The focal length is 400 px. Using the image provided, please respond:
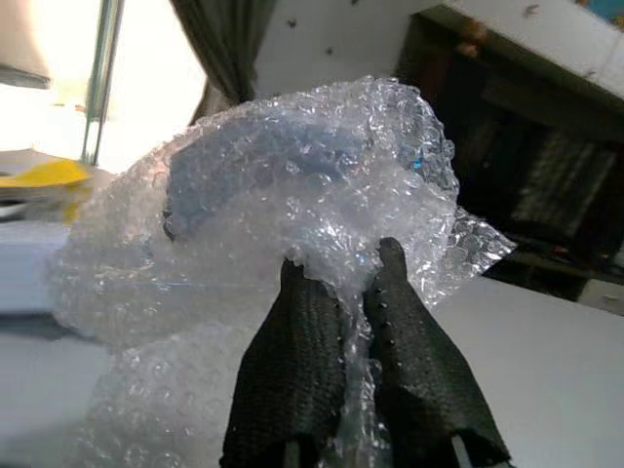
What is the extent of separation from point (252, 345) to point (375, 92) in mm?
90

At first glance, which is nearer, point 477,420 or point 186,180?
point 477,420

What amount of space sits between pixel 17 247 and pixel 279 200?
303 millimetres

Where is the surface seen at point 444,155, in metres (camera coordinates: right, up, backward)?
(0.045, 0.026, -0.132)

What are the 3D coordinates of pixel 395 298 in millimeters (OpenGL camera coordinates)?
(15, -12, -71)

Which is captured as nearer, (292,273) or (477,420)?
(477,420)

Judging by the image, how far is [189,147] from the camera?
129 mm

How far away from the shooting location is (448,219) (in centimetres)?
12.8

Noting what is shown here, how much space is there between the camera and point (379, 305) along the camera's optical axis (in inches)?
2.76

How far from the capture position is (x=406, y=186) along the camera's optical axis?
0.118m

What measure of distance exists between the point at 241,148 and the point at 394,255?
0.057 meters

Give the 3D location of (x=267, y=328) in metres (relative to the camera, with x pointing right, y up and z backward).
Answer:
(-0.007, -0.017, -0.068)

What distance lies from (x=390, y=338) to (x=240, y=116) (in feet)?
0.272

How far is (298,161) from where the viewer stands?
0.357ft

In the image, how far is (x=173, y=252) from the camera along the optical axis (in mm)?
132

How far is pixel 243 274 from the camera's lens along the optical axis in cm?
11.2

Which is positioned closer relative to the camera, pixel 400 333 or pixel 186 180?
pixel 400 333

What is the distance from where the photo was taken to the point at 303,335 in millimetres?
64

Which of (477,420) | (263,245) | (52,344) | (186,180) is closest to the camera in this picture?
(477,420)

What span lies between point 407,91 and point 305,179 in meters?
0.051

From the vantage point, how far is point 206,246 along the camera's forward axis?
0.124 m

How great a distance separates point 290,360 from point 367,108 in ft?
0.279

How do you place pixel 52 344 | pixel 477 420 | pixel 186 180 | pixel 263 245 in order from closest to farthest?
pixel 477 420 → pixel 263 245 → pixel 186 180 → pixel 52 344
